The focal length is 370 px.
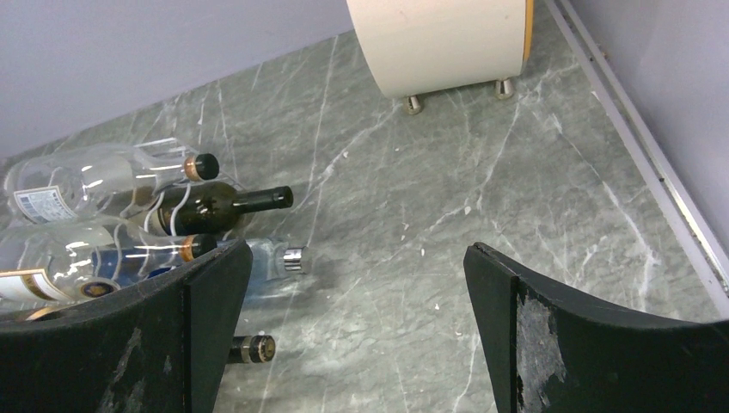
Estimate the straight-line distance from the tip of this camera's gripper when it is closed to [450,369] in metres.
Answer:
0.301

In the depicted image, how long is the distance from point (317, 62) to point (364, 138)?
0.640 ft

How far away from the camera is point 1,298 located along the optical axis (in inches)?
15.55

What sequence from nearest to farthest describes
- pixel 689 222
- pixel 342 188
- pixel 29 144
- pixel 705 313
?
pixel 705 313
pixel 689 222
pixel 342 188
pixel 29 144

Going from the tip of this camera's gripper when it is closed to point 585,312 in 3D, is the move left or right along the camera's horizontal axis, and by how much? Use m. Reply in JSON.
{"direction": "right", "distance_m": 0.049}

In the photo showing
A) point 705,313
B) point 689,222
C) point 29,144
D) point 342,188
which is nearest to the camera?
point 705,313

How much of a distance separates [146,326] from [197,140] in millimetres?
640

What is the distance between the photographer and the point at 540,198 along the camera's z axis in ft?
1.435

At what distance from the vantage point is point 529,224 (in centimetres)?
42.9

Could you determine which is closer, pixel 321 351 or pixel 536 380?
pixel 536 380

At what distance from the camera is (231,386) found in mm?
453

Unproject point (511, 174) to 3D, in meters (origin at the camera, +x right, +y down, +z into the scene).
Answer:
(0.173, -0.038, 0.460)

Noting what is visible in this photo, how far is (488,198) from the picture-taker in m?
0.456

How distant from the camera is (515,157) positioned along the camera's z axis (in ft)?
1.534

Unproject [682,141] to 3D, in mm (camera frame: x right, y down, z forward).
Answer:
(352, -72, 418)

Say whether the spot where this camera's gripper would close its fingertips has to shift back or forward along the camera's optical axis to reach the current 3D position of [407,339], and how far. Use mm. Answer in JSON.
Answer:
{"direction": "forward", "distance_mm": 268}

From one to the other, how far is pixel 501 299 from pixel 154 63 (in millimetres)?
755

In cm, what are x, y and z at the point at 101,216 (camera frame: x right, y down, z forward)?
(-30.2, 1.3, 41.3)

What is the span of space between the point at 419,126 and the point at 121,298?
18.77 inches

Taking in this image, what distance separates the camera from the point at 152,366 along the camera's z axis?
83 mm

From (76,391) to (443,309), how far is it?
38.8cm

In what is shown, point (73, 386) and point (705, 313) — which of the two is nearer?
point (73, 386)

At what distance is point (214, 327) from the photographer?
116mm

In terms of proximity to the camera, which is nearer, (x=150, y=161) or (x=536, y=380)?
(x=536, y=380)

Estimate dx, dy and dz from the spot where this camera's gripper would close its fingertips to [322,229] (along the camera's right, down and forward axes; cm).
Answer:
(-6.0, 1.4, 35.6)

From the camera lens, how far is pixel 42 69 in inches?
25.47

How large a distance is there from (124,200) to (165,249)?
0.417ft
